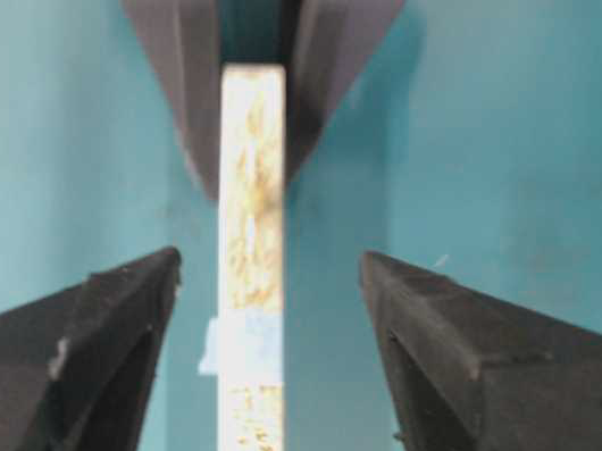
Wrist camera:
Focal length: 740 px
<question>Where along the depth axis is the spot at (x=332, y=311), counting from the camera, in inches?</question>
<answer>10.4 in</answer>
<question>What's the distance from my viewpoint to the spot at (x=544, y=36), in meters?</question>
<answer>0.282 m</answer>
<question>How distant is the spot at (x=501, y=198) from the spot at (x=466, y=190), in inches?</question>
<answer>0.5 in</answer>
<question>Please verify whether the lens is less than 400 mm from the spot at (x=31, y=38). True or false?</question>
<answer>true</answer>
